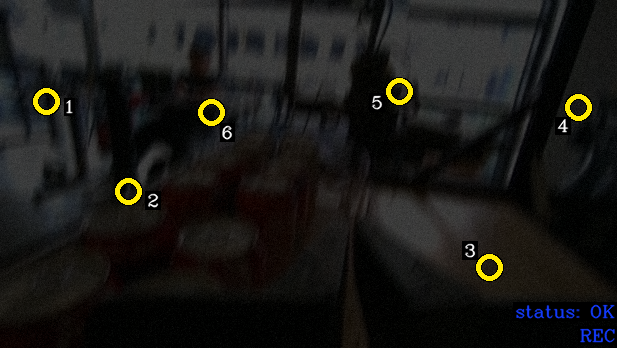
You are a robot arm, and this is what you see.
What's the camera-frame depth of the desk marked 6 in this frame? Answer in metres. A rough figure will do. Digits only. 2.1
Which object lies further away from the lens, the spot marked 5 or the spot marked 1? spot marked 1
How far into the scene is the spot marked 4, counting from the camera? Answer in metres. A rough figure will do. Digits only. 2.4
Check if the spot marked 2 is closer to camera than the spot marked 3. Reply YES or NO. NO
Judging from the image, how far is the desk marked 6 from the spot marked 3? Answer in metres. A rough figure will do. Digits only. 2.0
